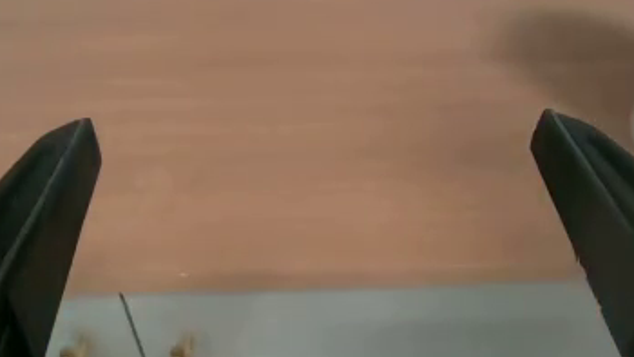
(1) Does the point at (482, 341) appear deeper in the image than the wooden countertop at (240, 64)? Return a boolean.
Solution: false
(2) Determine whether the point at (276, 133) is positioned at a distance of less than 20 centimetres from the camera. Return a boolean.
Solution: false
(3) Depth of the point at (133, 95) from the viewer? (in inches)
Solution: 20.3 inches or so.
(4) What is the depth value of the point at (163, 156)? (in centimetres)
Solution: Close to 45.2 centimetres.
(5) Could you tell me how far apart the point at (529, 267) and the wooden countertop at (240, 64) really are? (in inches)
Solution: Just about 12.6 inches.
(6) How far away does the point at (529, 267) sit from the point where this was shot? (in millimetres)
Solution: It's roughly 377 millimetres from the lens.
